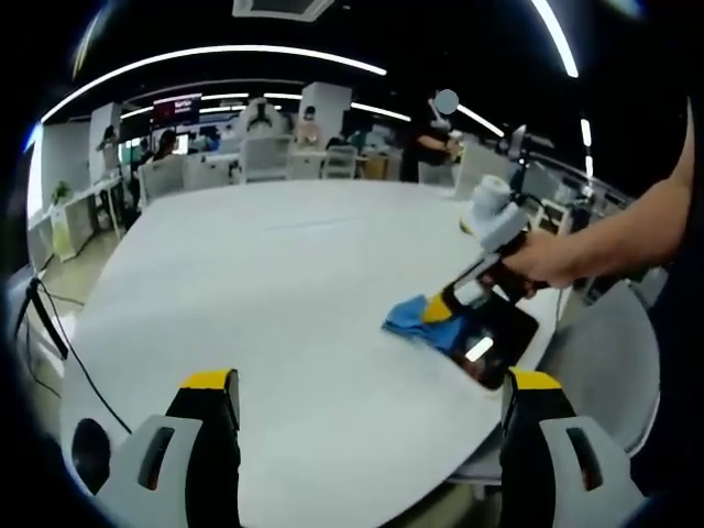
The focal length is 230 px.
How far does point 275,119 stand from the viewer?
80.51 inches

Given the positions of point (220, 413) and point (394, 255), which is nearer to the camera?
point (220, 413)

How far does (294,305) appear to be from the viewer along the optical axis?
329 millimetres

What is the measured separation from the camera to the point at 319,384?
225mm

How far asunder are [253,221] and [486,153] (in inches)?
54.35

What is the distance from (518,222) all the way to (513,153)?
7.175 feet

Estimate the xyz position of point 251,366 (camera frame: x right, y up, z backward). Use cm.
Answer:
(-12.7, -11.0, -22.6)

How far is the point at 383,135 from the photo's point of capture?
4079 millimetres

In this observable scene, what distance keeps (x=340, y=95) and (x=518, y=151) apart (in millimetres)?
3528

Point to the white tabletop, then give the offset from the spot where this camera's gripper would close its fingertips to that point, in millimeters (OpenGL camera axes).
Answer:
(275, 286), offset (-140, 22, -234)

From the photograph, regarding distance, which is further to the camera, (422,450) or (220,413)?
(422,450)

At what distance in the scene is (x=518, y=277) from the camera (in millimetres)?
226

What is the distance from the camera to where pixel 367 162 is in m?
3.961

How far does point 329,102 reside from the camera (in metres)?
3.567

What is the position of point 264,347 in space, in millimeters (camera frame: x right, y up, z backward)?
(-120, -94, -253)

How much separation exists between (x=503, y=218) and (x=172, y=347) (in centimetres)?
42.8

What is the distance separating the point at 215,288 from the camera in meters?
0.326

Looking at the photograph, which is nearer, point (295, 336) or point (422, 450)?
point (422, 450)
